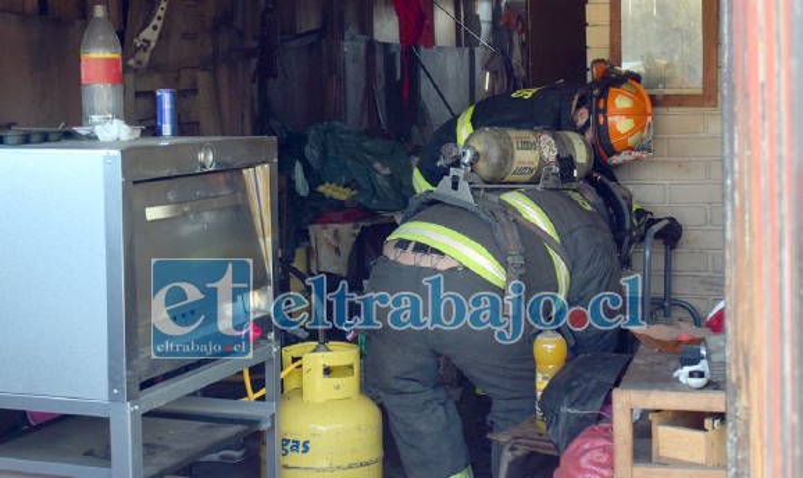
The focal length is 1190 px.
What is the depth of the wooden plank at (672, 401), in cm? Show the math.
Endpoints: (630, 401), (725, 401)
Physical size ≈ 27.1 cm
Size in the image = 725 − 630 = 95 px
Distance from the camera = focal length × physical size / size in the image = 1190 × 27.1 / 95 = 339.5 cm
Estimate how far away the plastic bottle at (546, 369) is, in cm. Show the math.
Endpoints: (544, 331), (544, 430)
Physical size ≈ 39.3 cm
Size in the image = 430 − 331 = 99 px
Distance from the camera = focal length × physical size / size in the image = 1190 × 39.3 / 99 = 472.4 cm
